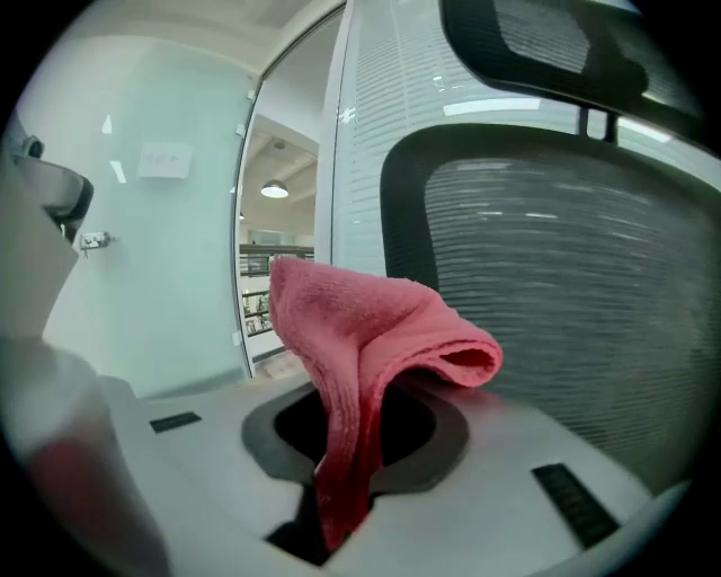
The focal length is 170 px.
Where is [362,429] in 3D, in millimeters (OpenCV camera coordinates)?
(0, 74, 69)

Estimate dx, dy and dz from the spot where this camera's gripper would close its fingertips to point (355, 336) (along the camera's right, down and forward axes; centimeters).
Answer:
(0.3, -2.5, -2.2)

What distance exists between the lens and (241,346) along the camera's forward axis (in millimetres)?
982

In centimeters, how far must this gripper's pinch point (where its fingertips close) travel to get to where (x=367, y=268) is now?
21.4

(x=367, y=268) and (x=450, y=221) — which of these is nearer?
(x=450, y=221)

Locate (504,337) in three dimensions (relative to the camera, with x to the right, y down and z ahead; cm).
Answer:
(11.9, 4.7, 11.5)

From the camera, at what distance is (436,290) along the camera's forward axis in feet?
0.476

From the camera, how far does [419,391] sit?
70mm

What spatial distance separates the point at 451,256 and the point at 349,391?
132 millimetres

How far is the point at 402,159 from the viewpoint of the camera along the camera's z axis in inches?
5.88

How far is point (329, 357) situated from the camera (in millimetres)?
75

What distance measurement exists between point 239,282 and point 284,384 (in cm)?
118.4

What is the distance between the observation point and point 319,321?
0.264 feet

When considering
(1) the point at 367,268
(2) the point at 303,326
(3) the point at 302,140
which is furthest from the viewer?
(3) the point at 302,140

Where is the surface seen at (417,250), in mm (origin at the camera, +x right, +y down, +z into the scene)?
(49, -28, 146)

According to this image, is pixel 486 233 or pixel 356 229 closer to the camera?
pixel 486 233

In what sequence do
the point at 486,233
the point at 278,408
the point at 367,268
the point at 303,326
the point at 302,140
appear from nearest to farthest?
the point at 278,408 < the point at 303,326 < the point at 486,233 < the point at 367,268 < the point at 302,140

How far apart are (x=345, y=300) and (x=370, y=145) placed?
0.347 metres

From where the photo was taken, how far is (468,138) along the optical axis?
4.87 inches

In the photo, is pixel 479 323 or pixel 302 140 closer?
pixel 479 323

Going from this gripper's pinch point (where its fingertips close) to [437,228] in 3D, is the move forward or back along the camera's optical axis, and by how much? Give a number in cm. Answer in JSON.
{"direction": "forward", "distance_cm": 3.9}

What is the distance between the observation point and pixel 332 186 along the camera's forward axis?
1.092 ft

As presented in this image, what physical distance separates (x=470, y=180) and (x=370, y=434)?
0.204 metres

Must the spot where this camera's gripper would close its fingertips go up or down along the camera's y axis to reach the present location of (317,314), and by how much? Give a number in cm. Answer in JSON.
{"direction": "up", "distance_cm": 3.7}

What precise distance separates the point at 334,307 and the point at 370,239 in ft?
0.783

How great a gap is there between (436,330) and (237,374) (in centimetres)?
139.9

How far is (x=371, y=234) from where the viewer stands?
0.300 metres
